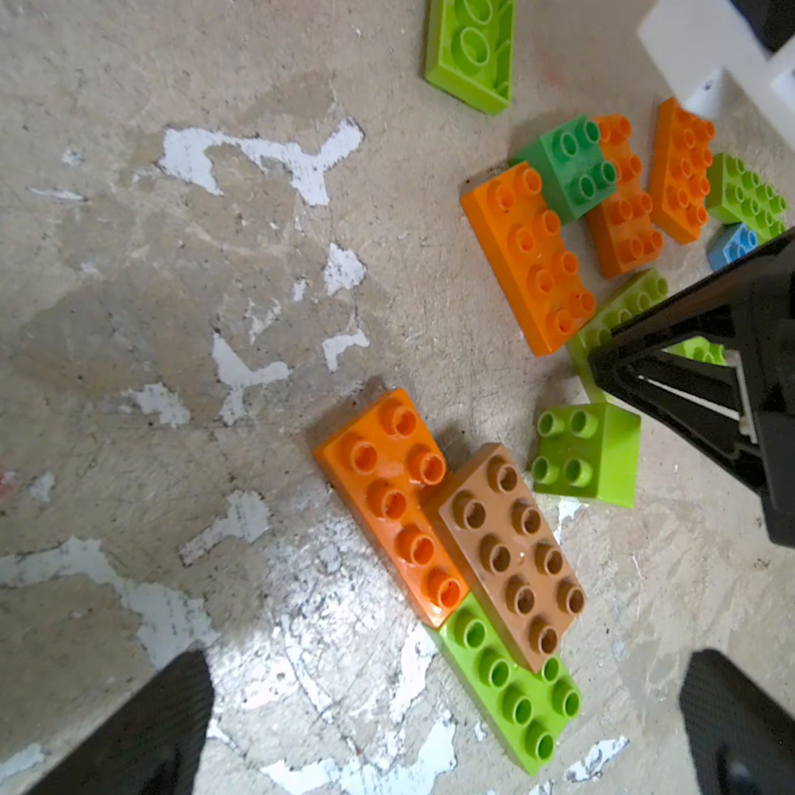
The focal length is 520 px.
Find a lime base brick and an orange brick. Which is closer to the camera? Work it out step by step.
Lime base brick: pixel (531, 707), depth ≈ 17.3 cm
Orange brick: pixel (516, 225), depth ≈ 19.5 cm
Compare the depths: 17.3 < 19.5
Closer: lime base brick
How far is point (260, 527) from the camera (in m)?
0.143
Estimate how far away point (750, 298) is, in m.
0.133
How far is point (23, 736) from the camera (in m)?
0.112
